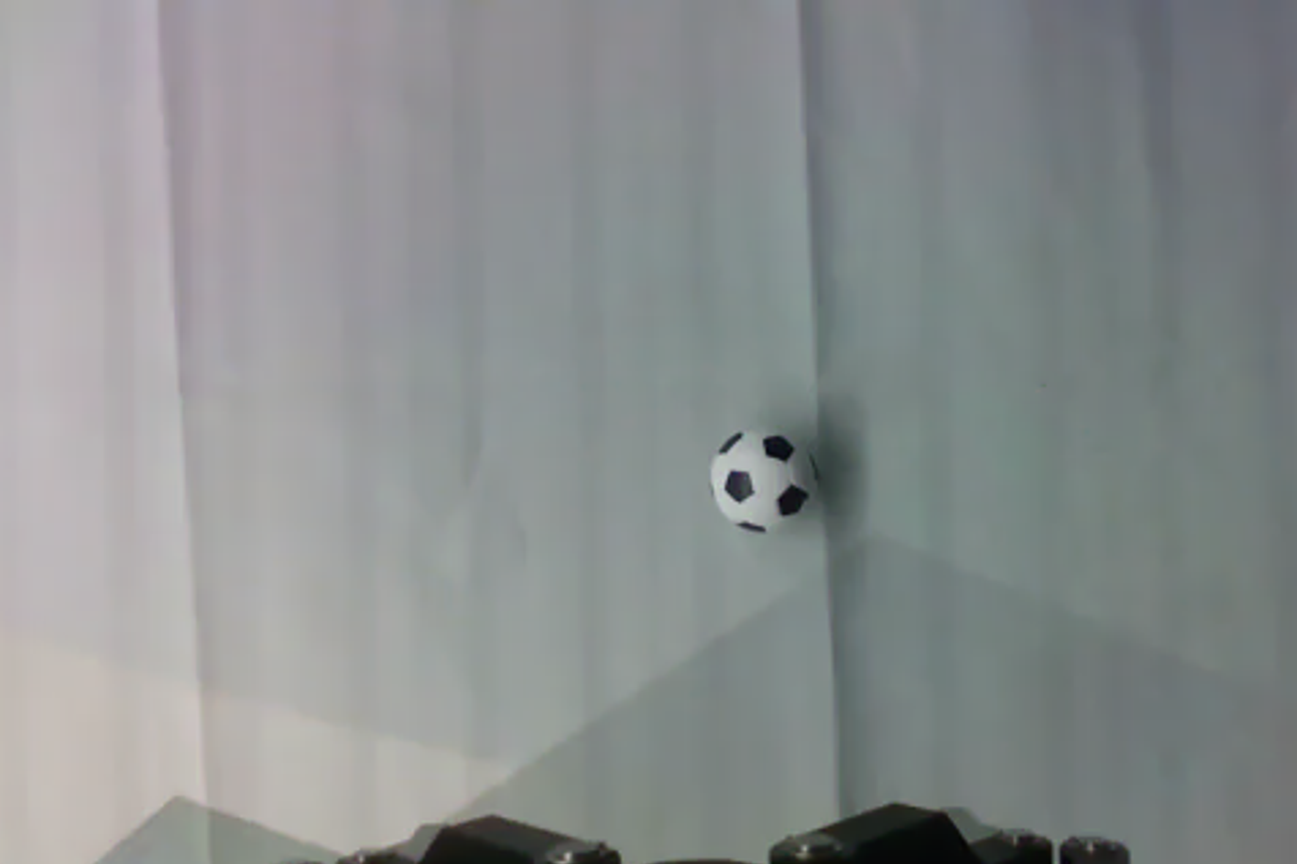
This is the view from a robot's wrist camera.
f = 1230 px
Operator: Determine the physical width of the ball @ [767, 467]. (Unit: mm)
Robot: 34 mm
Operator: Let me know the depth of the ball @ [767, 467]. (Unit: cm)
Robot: 39.5 cm
